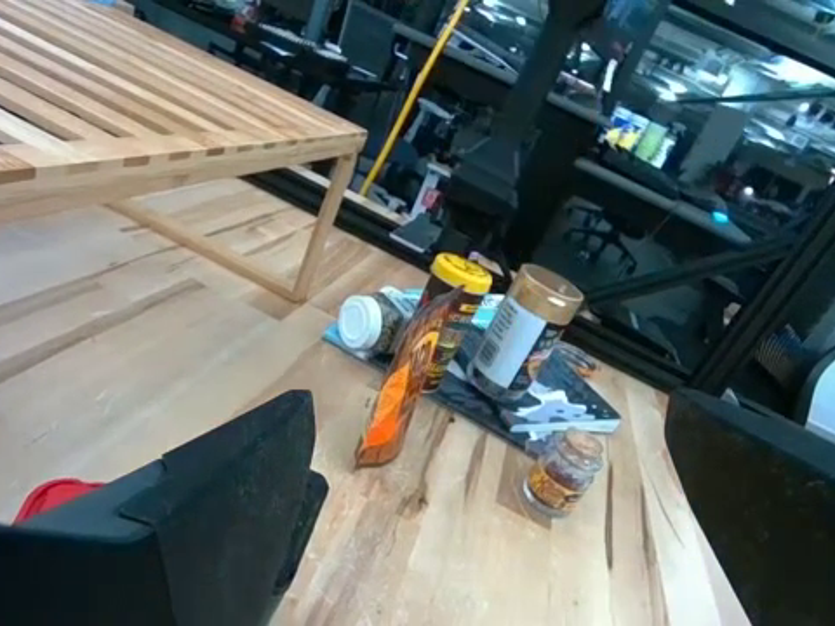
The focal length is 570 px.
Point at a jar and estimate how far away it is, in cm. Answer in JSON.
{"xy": [567, 466], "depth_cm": 39.7}
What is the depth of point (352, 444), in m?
0.39
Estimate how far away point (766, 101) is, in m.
3.09
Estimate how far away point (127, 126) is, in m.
0.24
